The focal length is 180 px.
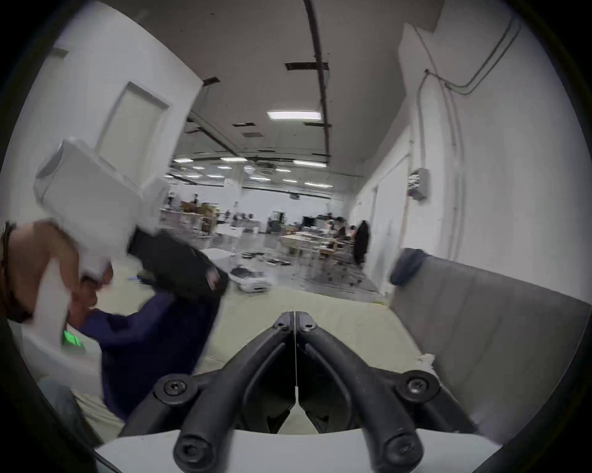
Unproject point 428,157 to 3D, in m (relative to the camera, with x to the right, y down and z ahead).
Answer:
(1.678, -1.008, 1.655)

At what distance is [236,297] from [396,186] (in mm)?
3213

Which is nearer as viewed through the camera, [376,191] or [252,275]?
[252,275]

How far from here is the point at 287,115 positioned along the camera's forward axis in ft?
11.315

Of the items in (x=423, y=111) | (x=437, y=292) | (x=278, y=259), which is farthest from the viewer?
(x=278, y=259)

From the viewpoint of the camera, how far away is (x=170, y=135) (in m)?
1.846

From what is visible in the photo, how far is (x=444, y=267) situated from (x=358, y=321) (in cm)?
47.2

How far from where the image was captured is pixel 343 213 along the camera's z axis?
5.862 metres

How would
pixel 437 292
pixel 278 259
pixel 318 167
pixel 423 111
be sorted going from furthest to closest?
pixel 318 167 > pixel 278 259 > pixel 423 111 > pixel 437 292

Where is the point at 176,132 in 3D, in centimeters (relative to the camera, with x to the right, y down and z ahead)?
(-178.6, -157.5, 191.6)

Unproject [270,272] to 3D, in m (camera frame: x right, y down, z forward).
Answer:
(-0.444, 0.622, 3.025)

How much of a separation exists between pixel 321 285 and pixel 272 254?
2103 mm

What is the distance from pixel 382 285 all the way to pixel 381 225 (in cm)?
140.6

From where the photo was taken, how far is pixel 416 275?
71.5 cm

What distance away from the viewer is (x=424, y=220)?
5.692ft

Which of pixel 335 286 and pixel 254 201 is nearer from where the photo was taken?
pixel 335 286

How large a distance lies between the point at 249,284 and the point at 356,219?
547.4 cm

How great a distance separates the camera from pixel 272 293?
0.966 metres

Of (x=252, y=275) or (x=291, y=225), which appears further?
(x=291, y=225)

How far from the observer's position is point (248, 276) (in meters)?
0.937

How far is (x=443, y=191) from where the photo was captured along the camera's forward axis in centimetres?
135.3

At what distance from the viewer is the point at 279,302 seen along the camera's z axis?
0.859m

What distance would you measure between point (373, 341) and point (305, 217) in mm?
5570
